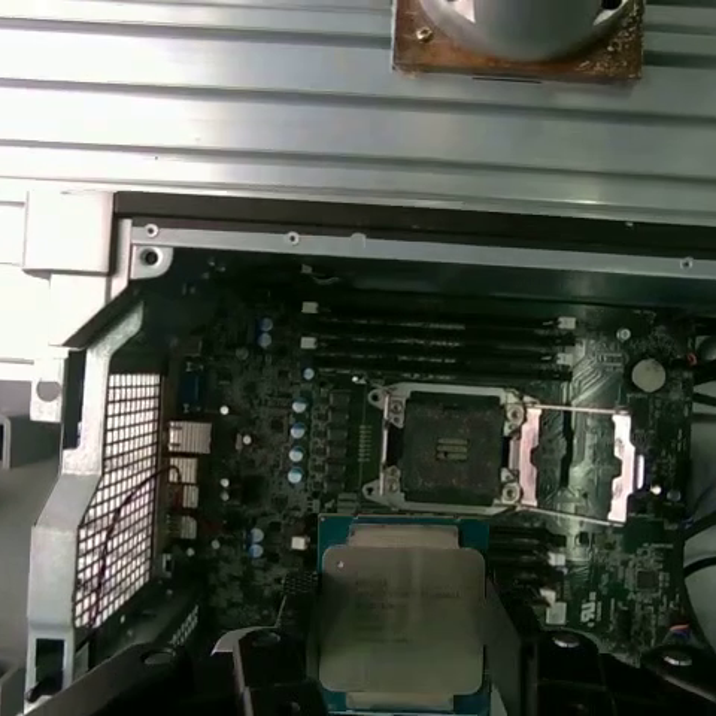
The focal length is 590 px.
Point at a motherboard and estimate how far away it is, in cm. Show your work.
Position in the image: (534, 418)
Edge pixels: (171, 446), (683, 480)
Apparent size = √((683 − 171)² + (480 − 446)²) = 513 px
Real size ≈ 30.0 cm
Distance = focal length × real size / apparent size = 590 × 30.0 / 513 = 34.5 cm
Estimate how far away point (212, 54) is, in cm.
38.0
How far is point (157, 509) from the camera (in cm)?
31.9
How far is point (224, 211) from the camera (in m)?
0.205
